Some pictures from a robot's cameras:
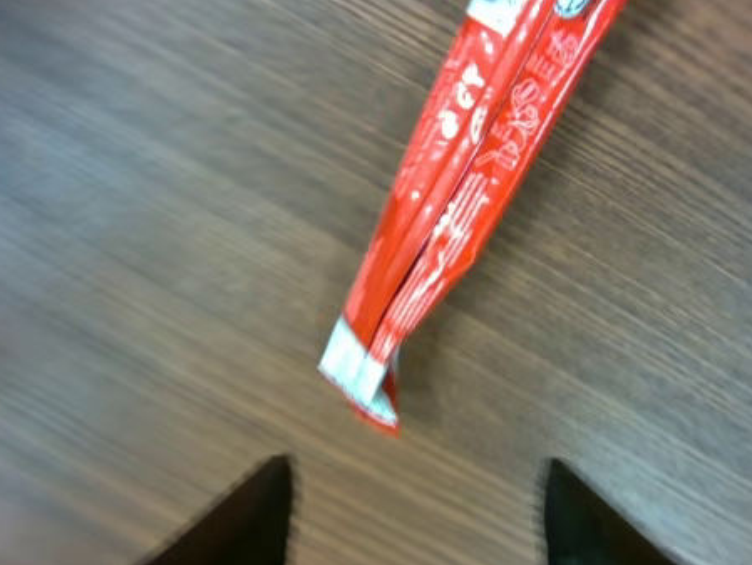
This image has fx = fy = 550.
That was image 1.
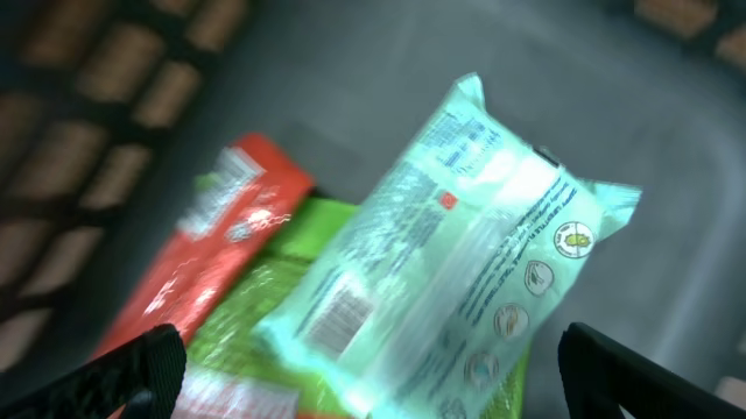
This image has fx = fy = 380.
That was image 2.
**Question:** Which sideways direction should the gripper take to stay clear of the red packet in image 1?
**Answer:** Left

